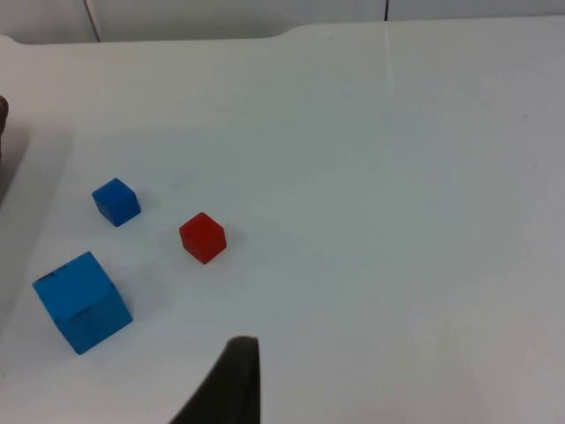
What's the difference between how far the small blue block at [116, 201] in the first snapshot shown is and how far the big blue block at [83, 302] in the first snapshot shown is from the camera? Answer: roughly 93 mm
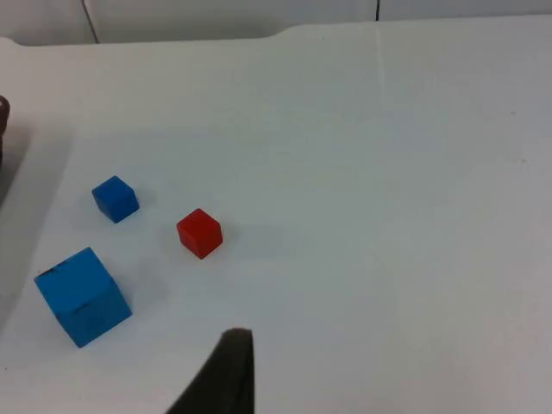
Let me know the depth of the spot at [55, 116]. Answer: roughly 636 mm
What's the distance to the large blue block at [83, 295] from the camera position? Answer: roughly 408 mm
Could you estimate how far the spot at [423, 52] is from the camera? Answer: roughly 670 mm
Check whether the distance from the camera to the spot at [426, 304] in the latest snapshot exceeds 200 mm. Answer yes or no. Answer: yes
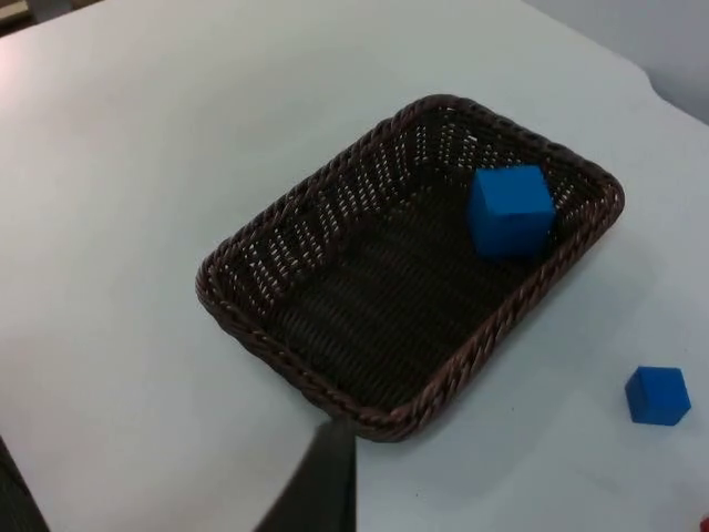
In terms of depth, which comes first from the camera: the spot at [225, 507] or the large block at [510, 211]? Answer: the spot at [225, 507]
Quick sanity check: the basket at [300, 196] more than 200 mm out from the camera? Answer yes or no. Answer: yes
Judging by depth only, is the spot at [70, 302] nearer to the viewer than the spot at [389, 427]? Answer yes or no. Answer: no
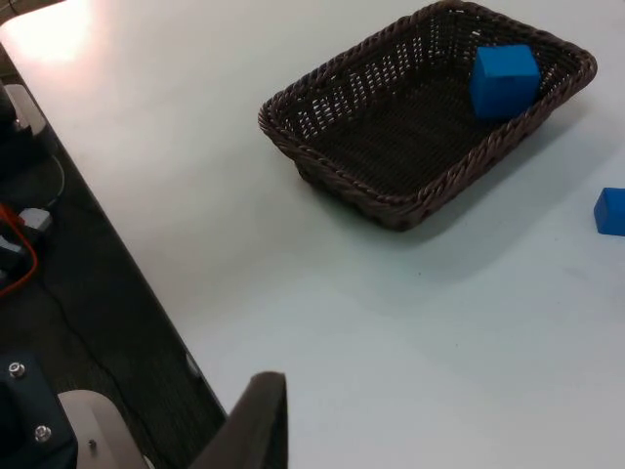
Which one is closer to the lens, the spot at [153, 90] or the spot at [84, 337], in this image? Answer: the spot at [153, 90]
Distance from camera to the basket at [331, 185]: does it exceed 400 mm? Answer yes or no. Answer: yes
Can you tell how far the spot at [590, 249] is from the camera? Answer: roughly 501 mm
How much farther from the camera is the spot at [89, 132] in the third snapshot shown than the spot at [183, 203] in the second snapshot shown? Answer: 121 mm
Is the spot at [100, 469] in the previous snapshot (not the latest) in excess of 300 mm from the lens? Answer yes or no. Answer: yes
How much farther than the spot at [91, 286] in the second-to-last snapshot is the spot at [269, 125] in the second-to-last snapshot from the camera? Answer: roughly 126 mm
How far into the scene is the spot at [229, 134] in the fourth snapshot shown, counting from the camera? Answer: roughly 631 mm
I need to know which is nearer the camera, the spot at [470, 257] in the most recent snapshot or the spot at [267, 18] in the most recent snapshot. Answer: the spot at [470, 257] in the most recent snapshot
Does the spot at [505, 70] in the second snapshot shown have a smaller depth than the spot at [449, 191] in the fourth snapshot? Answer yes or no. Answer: no
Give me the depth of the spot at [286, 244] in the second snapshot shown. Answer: roughly 487 mm
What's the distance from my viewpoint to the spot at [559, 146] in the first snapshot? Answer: roughly 550 mm
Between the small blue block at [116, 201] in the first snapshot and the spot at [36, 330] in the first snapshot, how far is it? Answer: roughly 130 mm
